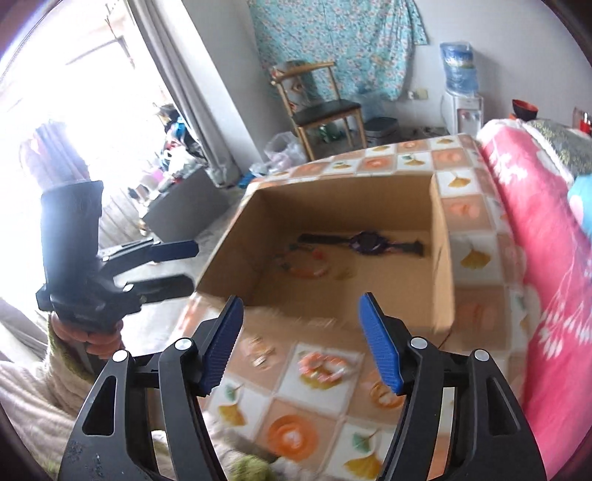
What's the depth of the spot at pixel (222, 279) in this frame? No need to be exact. Roughly 0.3m
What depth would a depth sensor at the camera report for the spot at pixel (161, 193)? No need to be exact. Roughly 1.3m
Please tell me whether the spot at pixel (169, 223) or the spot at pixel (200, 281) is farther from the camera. The spot at pixel (169, 223)
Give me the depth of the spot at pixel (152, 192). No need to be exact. Roughly 1.3m
